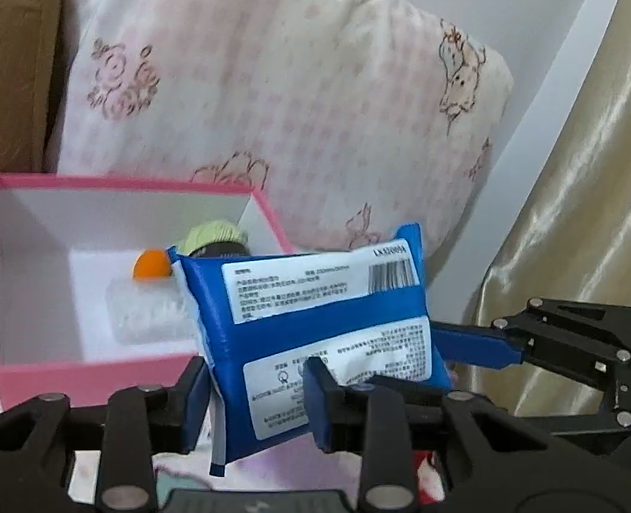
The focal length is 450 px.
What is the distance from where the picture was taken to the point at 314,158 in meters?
0.536

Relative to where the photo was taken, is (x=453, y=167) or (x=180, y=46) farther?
(x=453, y=167)

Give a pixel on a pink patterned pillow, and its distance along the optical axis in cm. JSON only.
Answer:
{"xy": [281, 102], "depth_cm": 47.0}

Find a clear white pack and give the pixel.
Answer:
(148, 316)

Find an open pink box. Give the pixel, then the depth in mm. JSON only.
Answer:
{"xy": [130, 186], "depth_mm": 422}

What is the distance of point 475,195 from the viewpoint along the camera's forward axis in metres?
1.042

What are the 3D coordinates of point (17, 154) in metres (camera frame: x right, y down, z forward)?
(-0.276, -0.098, 0.345)

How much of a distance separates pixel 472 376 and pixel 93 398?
672mm

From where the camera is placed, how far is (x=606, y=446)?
0.125 meters

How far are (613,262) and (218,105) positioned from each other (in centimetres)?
70.7

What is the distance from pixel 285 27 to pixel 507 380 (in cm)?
75.5

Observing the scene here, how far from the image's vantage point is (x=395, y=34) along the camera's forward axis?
0.477m

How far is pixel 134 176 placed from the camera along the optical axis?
1.415ft

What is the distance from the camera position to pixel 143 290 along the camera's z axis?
43.2 cm

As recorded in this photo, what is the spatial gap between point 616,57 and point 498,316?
51.8 centimetres

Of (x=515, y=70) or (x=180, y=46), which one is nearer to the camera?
(x=180, y=46)

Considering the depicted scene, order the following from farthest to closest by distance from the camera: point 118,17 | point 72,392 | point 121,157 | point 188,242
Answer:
point 188,242 → point 121,157 → point 118,17 → point 72,392

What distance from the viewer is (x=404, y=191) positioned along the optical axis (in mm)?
632

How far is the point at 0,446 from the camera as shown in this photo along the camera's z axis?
0.222 ft

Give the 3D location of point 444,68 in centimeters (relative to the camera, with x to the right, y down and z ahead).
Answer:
(17.5, -24.4, 53.6)

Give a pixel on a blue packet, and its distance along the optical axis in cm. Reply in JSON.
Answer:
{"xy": [311, 313], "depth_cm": 16.6}

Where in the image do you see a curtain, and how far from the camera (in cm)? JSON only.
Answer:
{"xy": [612, 162], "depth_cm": 63.4}
